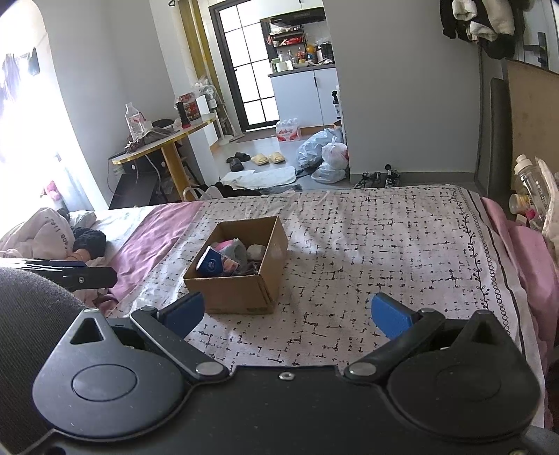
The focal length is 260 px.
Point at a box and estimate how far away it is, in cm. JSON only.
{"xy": [238, 291], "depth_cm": 44.0}
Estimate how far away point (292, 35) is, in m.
2.44
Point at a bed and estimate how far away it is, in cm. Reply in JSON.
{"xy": [384, 189], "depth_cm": 73.3}
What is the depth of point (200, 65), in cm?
281.7
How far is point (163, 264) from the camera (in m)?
0.70
